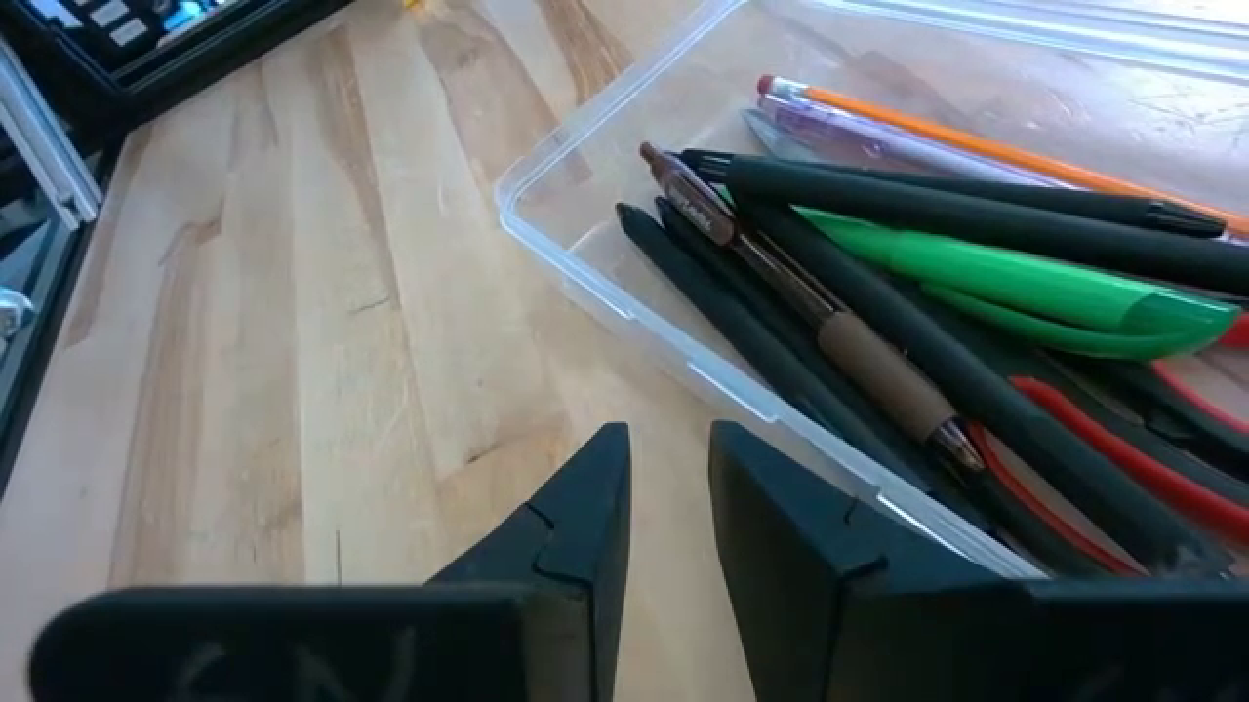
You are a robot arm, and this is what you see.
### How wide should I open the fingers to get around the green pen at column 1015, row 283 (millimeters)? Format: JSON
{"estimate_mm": 16}

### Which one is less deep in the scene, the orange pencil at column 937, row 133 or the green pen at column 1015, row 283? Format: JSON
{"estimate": "green pen"}

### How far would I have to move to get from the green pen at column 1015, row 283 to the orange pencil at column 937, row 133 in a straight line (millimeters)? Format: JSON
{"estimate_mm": 71}

